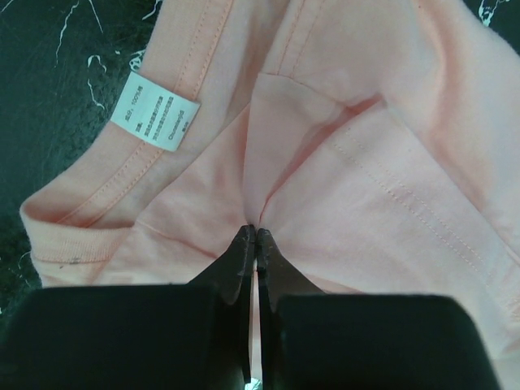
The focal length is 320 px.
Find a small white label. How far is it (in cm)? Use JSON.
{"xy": [154, 114], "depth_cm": 12.8}
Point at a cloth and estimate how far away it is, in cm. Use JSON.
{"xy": [354, 130], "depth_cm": 14.3}
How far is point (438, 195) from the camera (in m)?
0.16
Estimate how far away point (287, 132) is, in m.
0.14
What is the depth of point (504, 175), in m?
0.16
